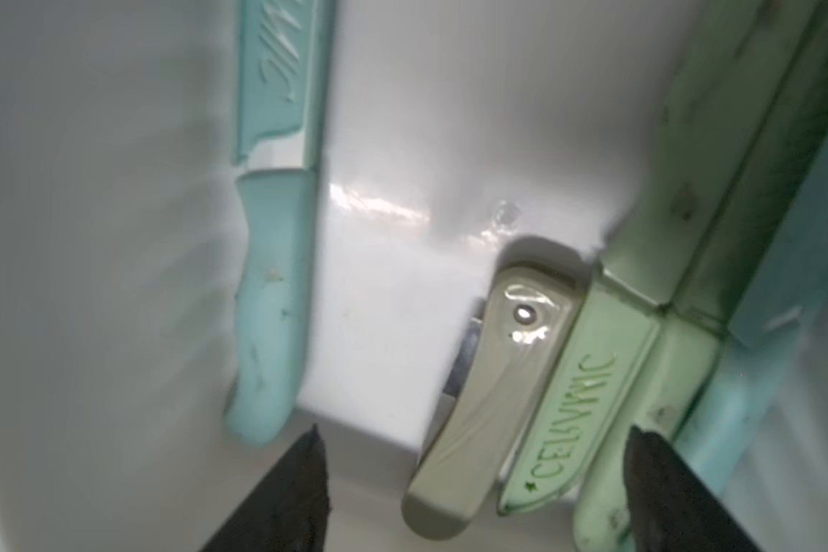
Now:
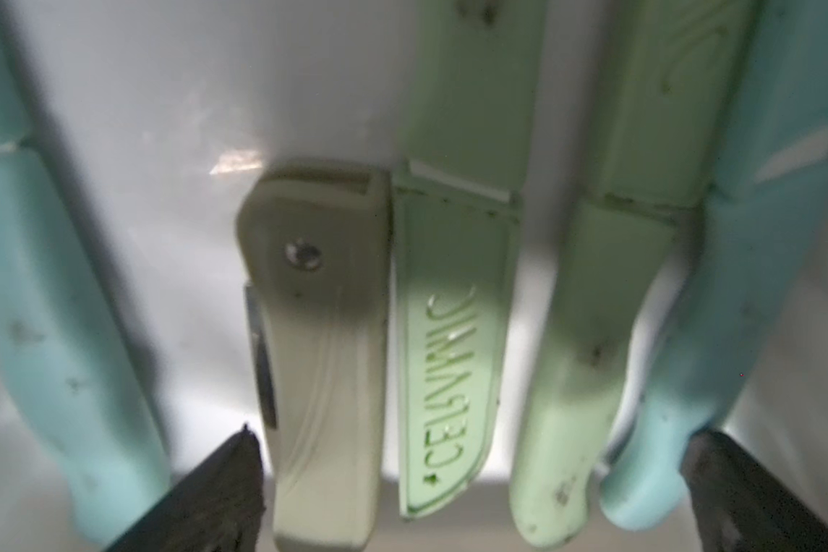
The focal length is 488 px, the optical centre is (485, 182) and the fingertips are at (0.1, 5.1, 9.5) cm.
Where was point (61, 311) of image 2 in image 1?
[297, 266]
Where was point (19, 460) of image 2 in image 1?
[219, 359]
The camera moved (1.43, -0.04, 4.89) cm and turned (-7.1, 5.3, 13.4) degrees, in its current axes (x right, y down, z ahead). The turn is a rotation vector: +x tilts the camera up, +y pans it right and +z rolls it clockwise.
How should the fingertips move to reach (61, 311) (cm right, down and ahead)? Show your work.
Same point in image 1: (297, 266)
Lens distortion: small
Corrected for the turn = (297, 266) rotated by (7.1, -5.3, -13.4) degrees = (266, 254)
Shift in x = 266 - 61 = 205 px
Pixels from centre = 266 - 485 = -219 px
Depth = (focal length · move right - pixels from centre · move ahead) / shift = (488 · 1.43 - (-219) · 4.89) / 205 = (697.84 - (-1070.91)) / 205 = 1768.75 / 205 = 8.6 cm
Right of the camera ≈ -7.5 cm
Down from the camera ≈ 2.1 cm
From the fingertips = (right, down, depth) - fingertips = (-7.5, 2.1, 8.6) - (0.1, 5.1, 9.5) = (-7.6, -3.0, -0.9) cm
Between the fingers? no
